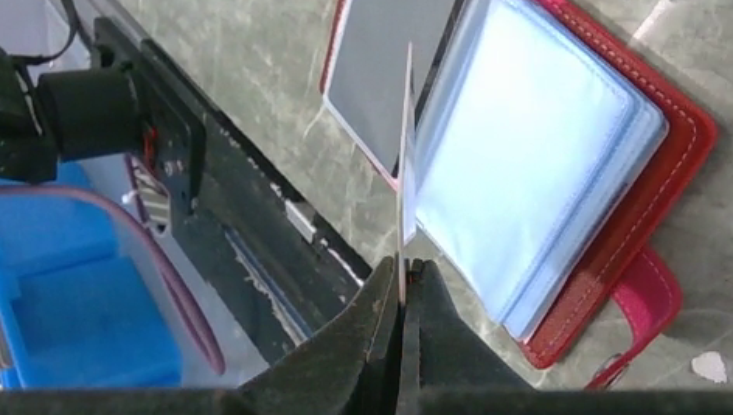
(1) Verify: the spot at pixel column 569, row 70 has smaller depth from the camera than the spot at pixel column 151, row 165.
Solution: yes
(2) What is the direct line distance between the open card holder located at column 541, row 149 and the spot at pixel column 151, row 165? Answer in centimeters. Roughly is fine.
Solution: 37 centimeters
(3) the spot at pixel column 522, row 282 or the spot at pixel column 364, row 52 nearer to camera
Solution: the spot at pixel column 522, row 282
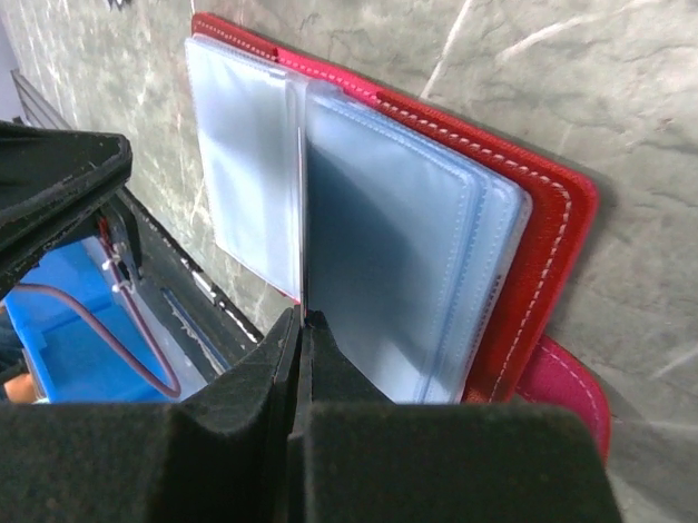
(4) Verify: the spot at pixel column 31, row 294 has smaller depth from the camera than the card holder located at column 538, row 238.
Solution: no
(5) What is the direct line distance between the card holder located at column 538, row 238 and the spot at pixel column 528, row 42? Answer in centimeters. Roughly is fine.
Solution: 4 centimeters
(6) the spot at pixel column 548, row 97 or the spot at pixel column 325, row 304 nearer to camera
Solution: the spot at pixel column 548, row 97
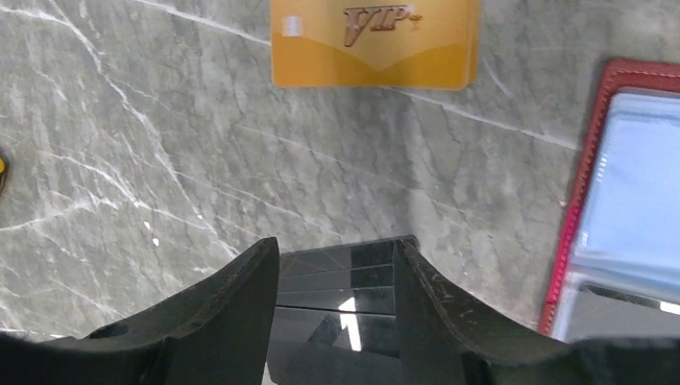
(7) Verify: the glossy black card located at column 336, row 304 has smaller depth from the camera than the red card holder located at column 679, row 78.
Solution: no
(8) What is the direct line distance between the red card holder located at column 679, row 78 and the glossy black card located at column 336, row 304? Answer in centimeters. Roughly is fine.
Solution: 17 centimeters
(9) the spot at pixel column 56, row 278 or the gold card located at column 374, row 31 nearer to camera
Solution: the gold card located at column 374, row 31
